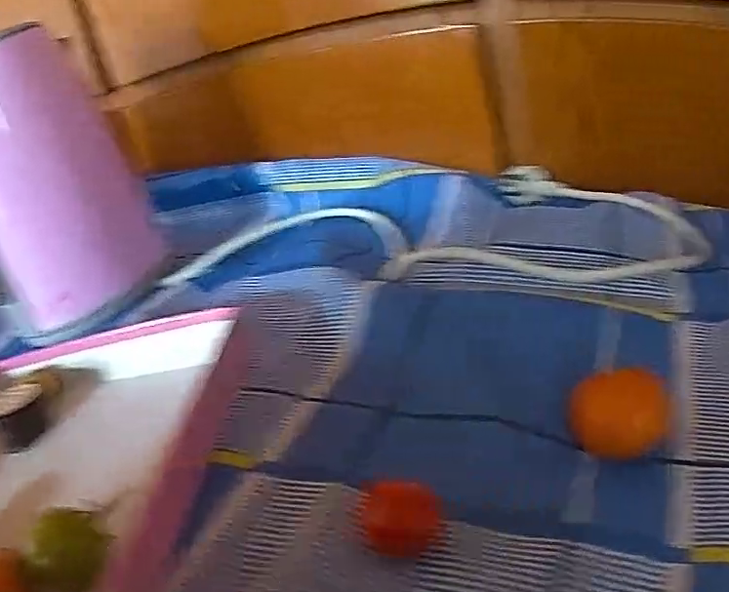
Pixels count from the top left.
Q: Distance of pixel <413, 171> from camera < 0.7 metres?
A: yes
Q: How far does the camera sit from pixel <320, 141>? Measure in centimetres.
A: roughly 52.6 centimetres
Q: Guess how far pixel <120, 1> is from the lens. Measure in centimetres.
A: roughly 51.4 centimetres
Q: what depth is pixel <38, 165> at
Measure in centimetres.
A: roughly 37.1 centimetres
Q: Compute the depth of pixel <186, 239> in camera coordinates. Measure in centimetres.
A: roughly 52.8 centimetres
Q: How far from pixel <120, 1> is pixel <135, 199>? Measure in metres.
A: roughly 0.249 metres
